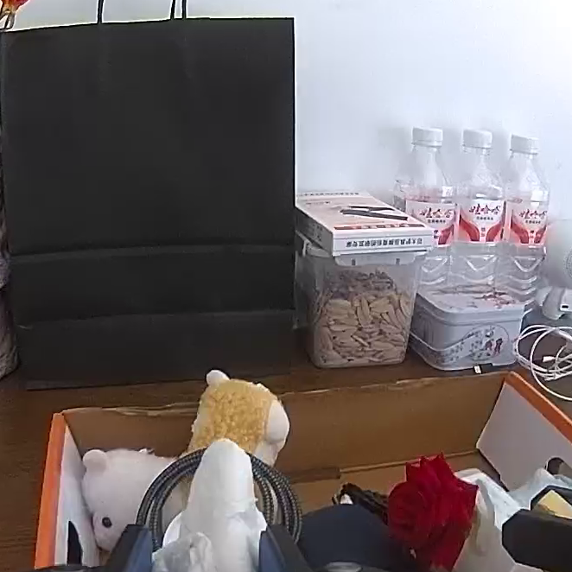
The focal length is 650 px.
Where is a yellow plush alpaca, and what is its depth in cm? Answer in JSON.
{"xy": [242, 411], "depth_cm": 38.0}
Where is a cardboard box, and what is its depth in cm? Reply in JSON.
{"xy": [496, 423], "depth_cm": 45.2}
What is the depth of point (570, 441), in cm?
37.1
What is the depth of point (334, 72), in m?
0.601
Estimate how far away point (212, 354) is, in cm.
60.1
